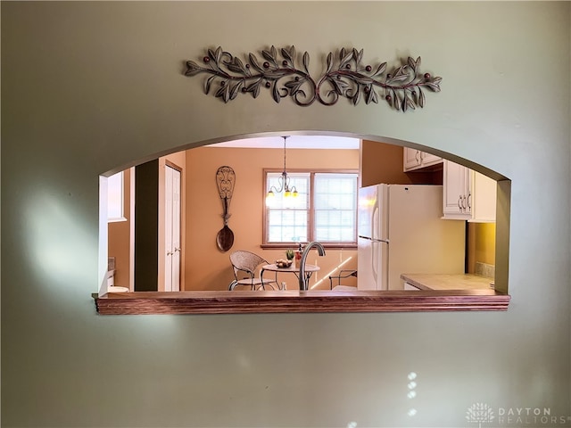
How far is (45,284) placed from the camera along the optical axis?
1615 millimetres

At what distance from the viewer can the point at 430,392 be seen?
5.61ft

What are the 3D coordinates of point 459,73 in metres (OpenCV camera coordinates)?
(0.75, -0.61, 1.70)

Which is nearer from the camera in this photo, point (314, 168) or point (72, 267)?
point (72, 267)

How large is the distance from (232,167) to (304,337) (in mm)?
4591

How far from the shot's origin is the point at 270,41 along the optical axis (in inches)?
64.7

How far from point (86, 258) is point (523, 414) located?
199 cm

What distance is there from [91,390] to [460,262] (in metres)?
2.81

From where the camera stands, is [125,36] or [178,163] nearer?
[125,36]

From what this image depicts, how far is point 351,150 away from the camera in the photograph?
606cm

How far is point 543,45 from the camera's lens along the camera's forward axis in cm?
173

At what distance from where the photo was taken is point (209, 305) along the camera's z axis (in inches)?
64.2

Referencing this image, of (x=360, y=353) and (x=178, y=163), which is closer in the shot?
(x=360, y=353)

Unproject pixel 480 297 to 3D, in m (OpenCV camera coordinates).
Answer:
(0.84, 0.36, 1.70)

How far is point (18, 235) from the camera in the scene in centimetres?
160

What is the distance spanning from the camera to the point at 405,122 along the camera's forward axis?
167cm

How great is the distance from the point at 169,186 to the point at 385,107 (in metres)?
3.66

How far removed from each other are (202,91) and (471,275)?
2.63 meters

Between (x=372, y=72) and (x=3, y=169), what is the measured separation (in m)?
1.57

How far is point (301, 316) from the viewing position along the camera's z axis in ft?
5.48

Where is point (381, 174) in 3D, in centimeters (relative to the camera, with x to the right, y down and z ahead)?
(97, -40, 397)
